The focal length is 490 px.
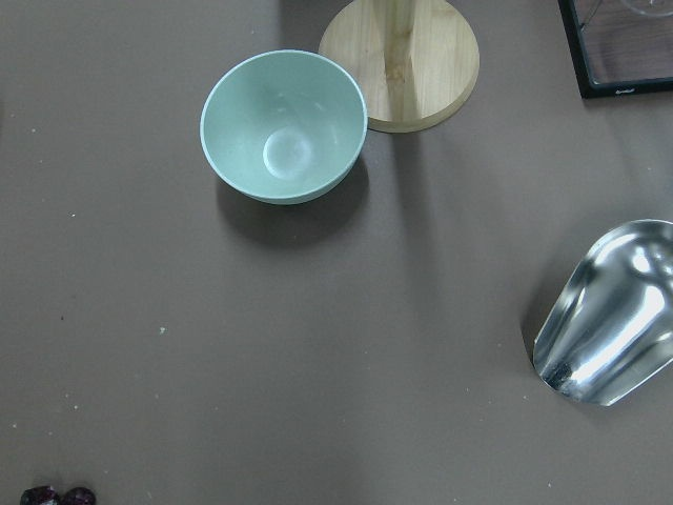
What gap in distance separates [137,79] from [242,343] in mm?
278

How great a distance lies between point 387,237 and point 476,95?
0.523 feet

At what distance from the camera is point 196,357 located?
1.304 ft

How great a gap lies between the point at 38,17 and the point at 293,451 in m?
0.498

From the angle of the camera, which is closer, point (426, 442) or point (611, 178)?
point (426, 442)

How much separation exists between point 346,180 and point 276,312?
13.1cm

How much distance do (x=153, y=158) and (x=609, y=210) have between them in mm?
404

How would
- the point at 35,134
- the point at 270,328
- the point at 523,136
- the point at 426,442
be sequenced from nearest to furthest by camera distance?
the point at 426,442
the point at 270,328
the point at 523,136
the point at 35,134

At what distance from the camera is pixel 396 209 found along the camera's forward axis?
0.421 meters

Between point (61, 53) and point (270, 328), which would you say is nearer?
point (270, 328)

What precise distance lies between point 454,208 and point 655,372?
193 mm

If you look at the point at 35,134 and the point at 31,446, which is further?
the point at 35,134

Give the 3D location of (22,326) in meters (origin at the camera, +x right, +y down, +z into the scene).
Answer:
(-0.268, 0.065, 0.413)

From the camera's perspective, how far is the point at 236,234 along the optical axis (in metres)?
0.423

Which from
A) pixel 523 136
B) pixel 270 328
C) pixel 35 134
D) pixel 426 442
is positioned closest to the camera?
pixel 426 442

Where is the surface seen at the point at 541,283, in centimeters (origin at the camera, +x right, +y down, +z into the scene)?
(16.6, 2.7, 39.7)

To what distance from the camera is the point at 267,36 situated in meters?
0.476

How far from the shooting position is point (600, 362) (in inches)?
14.11

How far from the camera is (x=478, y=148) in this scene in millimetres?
431

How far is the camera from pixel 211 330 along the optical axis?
1.320 ft

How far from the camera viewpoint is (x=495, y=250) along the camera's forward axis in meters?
0.406

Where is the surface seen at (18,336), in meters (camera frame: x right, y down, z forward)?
(-0.271, 0.072, 0.411)

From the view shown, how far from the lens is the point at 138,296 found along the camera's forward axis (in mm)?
414
